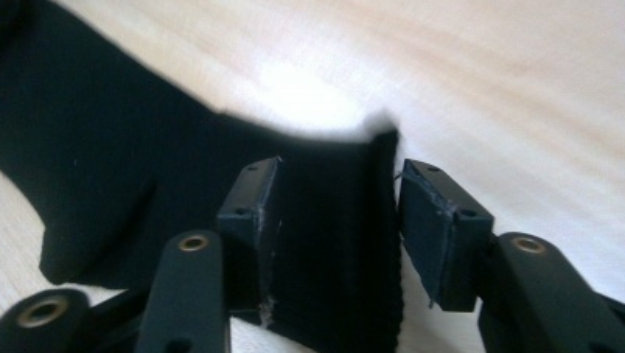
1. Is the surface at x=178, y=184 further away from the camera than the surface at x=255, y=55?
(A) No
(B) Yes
A
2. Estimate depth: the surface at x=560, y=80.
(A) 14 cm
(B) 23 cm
A
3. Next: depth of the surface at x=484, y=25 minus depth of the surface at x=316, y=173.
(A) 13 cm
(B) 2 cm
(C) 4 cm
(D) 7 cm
C
